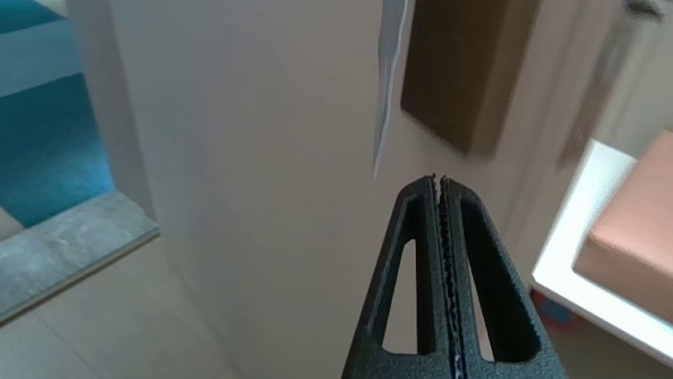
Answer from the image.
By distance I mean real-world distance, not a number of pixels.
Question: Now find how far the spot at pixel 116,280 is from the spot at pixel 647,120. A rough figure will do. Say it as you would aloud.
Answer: one hundred twenty-five centimetres

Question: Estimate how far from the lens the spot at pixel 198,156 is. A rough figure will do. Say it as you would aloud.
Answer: eighty-five centimetres

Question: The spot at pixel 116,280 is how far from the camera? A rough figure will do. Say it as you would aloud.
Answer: one hundred thirty-two centimetres

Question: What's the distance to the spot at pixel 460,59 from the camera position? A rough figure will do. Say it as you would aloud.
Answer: thirty centimetres

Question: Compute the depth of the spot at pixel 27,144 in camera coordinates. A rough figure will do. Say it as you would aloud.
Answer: one hundred seventy-two centimetres

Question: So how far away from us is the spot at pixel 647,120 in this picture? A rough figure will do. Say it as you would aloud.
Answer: one hundred four centimetres

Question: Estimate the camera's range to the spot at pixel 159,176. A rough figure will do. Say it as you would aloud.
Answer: one hundred fifteen centimetres

